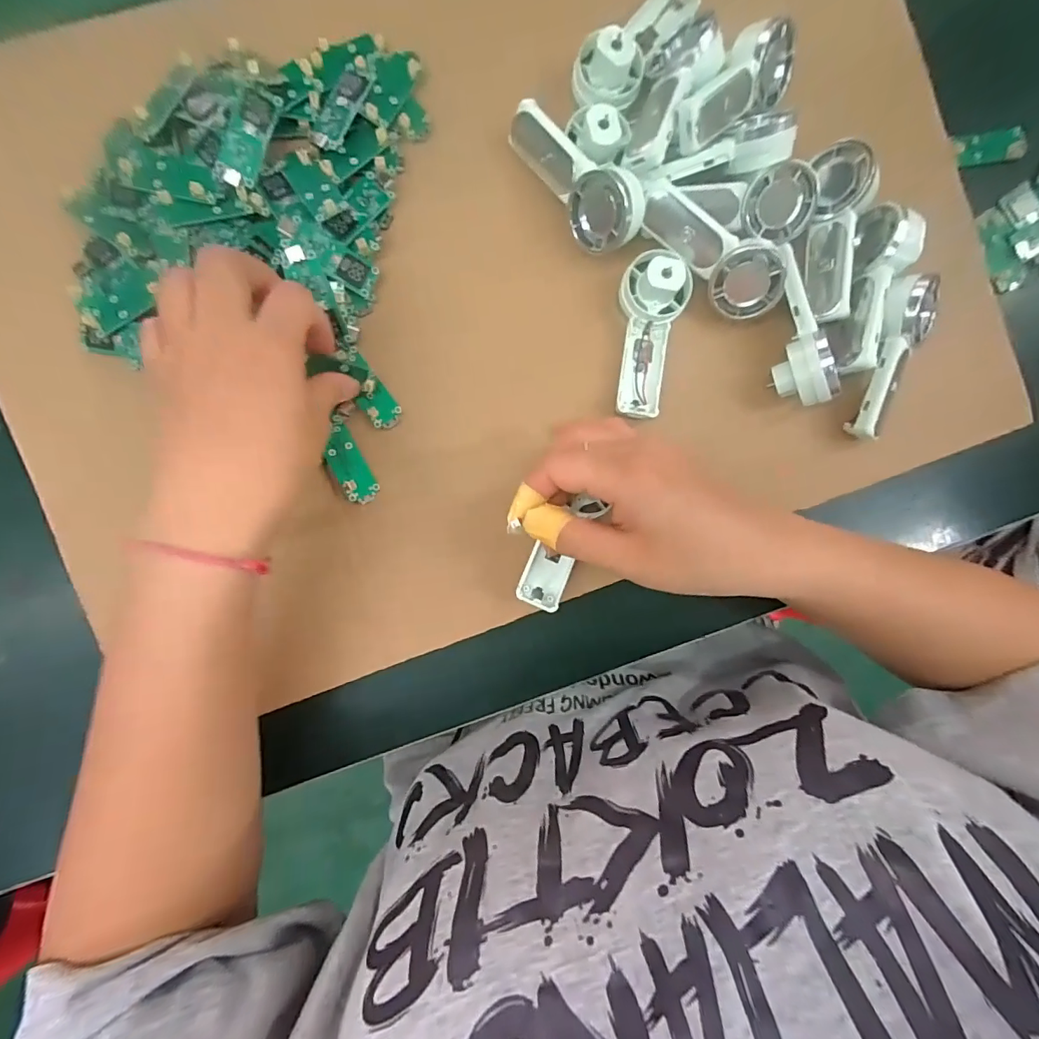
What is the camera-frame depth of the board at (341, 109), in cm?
26.3
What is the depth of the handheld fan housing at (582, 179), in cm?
26.3
